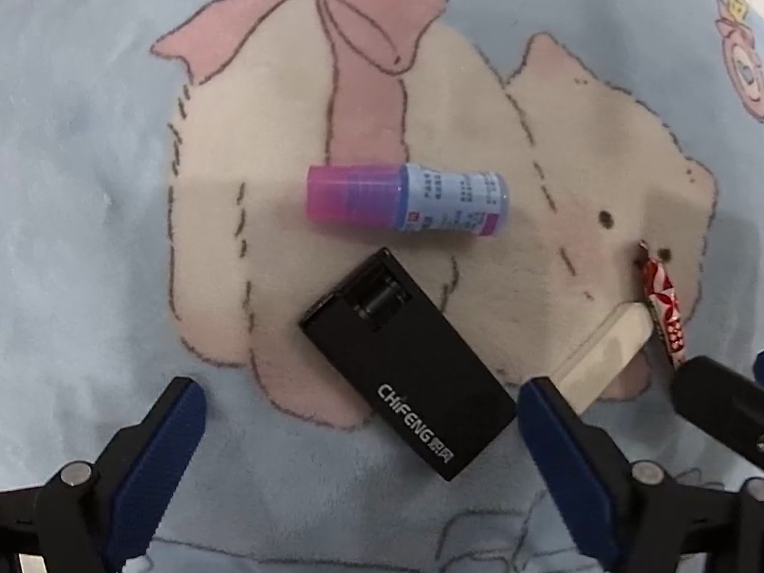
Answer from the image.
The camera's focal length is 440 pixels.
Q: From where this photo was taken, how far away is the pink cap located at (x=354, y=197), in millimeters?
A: 117
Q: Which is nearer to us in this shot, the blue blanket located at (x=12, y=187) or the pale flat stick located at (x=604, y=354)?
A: blue blanket
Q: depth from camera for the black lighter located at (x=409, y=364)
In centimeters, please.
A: 12.0
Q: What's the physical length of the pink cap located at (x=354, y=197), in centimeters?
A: 2.5
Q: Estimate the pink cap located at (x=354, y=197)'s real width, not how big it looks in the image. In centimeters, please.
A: 1.6
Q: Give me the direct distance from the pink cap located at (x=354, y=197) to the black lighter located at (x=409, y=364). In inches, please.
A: 1.9
